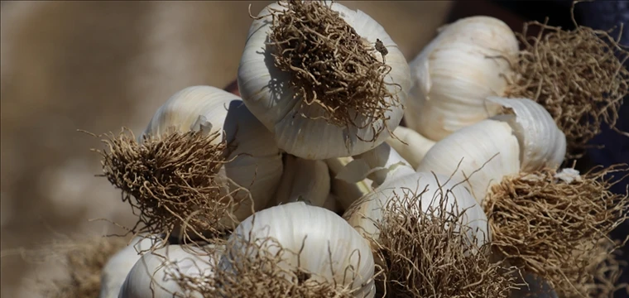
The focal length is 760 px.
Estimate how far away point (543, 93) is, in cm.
36.3
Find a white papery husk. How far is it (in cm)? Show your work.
Position in the image: (428, 195)
Edges: (357, 202), (479, 205)
Apparent size = √((479 − 357)² + (205 − 202)²) = 122 px
Actual size ≈ 4.6 cm
Depth = focal length × actual size ÷ apparent size = 760 × 4.6 ÷ 122 = 28.7 cm
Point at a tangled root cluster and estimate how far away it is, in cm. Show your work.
Position in the image: (172, 182)
Edges: (98, 151), (232, 212)
Apparent size = √((232 − 98)² + (212 − 151)²) = 147 px
Actual size ≈ 5.6 cm
Depth = focal length × actual size ÷ apparent size = 760 × 5.6 ÷ 147 = 29.0 cm
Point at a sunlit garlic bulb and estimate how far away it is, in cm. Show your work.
Position in the image: (238, 134)
Edges: (177, 93), (276, 184)
Apparent size = √((276 − 177)² + (184 − 93)²) = 134 px
Actual size ≈ 5.3 cm
Depth = focal length × actual size ÷ apparent size = 760 × 5.3 ÷ 134 = 30.1 cm
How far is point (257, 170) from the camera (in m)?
0.30
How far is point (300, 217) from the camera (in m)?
0.26
